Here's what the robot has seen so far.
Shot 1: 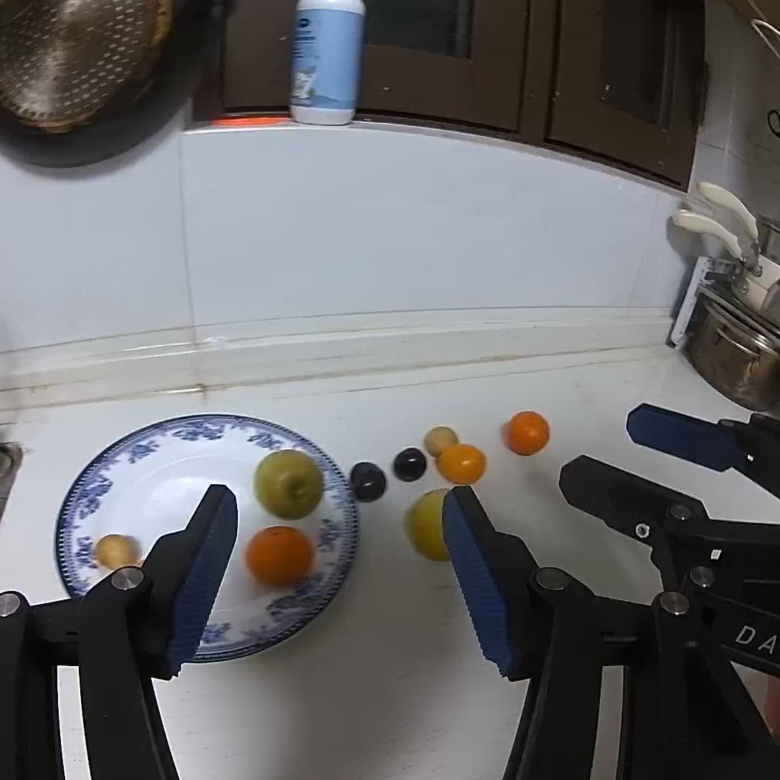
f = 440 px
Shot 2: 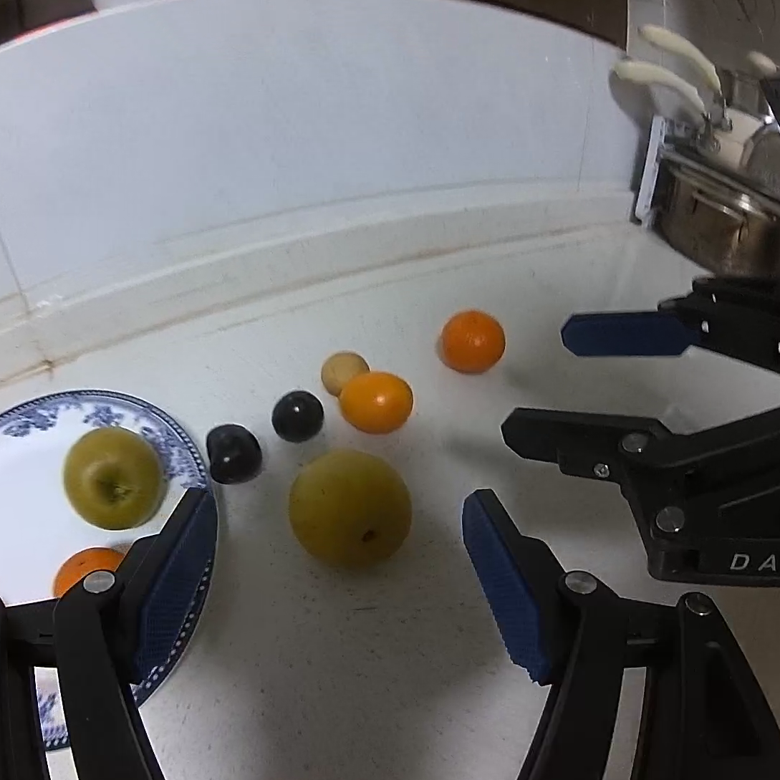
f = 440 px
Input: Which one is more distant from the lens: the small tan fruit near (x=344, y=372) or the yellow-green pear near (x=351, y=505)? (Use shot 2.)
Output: small tan fruit
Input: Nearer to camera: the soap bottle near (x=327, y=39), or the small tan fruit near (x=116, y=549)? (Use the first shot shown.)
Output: small tan fruit
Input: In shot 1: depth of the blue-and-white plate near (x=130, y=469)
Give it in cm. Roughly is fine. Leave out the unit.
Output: 32
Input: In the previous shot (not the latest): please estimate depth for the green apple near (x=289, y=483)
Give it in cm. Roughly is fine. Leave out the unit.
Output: 29
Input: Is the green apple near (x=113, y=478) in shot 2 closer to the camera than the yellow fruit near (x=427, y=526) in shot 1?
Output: Yes.
